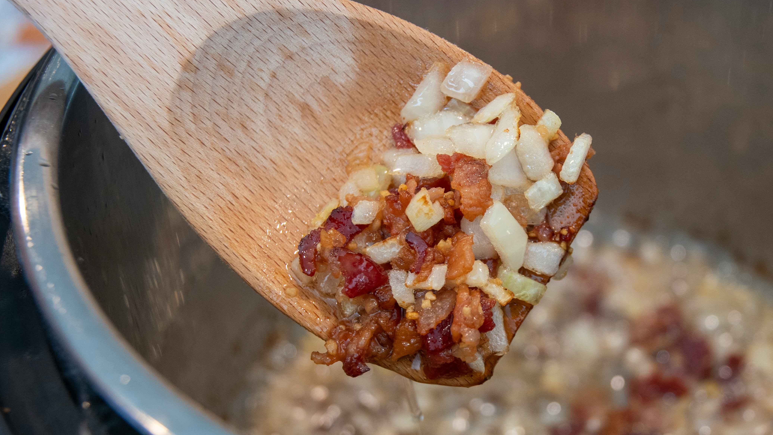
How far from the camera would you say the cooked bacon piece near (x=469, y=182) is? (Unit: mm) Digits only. 218
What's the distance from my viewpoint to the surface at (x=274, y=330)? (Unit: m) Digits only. 0.312
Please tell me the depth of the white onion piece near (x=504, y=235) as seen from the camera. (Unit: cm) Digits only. 21.6
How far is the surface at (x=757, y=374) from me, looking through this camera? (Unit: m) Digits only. 0.302
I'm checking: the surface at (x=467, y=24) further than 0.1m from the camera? yes
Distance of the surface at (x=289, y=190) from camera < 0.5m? yes
